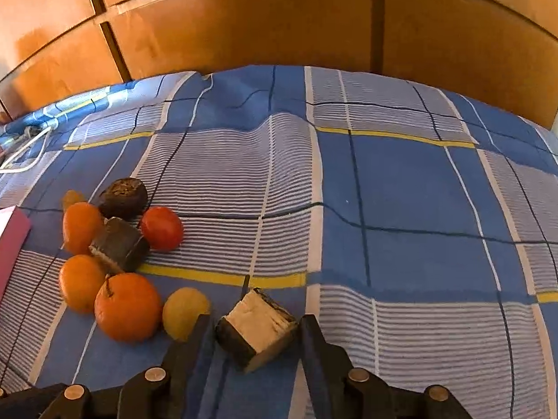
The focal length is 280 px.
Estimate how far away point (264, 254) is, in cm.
16.3
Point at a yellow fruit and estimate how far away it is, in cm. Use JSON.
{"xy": [185, 304], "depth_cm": 13.2}
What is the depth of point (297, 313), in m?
0.13
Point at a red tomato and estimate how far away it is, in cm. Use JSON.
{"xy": [160, 225], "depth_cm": 16.3}
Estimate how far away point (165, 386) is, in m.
0.07
